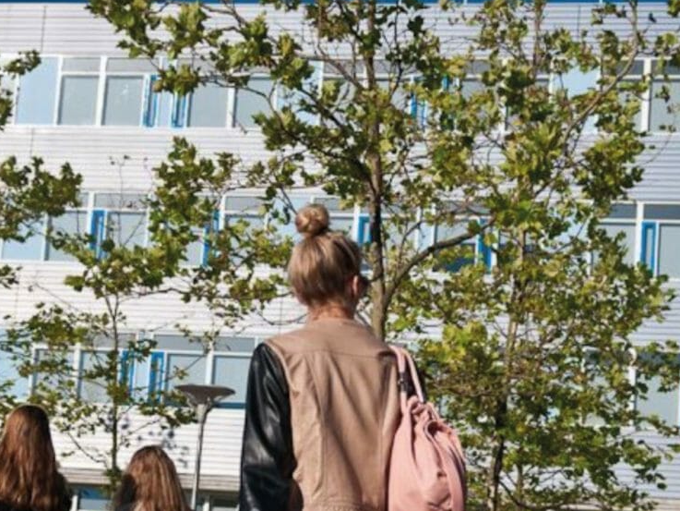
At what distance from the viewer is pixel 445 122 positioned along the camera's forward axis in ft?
59.5

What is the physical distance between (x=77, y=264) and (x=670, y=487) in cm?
1336

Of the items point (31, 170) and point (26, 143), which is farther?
point (26, 143)

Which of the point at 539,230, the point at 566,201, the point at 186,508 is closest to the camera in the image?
the point at 186,508

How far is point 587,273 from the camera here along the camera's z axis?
105 feet

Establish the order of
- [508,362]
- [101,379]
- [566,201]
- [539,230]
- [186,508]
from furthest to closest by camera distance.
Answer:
1. [101,379]
2. [508,362]
3. [566,201]
4. [539,230]
5. [186,508]

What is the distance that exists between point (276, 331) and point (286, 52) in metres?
27.8

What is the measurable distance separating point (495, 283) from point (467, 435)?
458 centimetres

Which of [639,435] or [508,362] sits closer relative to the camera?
[508,362]

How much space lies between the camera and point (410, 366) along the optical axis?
19.2ft

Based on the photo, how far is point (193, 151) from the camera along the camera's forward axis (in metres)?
18.8

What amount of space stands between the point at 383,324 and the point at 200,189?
3811 millimetres

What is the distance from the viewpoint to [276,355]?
5.67 m

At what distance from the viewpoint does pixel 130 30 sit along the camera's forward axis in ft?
53.8

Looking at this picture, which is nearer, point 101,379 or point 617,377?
point 617,377

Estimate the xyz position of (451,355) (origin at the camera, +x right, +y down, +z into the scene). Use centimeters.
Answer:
(99, 88, 1856)

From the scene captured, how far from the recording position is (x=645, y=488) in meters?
42.1

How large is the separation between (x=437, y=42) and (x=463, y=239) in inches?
70.5

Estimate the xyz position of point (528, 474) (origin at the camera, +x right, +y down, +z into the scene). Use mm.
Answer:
(3152, 3661, 35138)

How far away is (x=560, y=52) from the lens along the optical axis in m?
22.4

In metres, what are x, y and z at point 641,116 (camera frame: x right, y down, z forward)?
(6.24, -2.86, 43.39)

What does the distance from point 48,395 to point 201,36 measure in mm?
21264

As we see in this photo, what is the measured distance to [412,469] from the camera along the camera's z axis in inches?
222
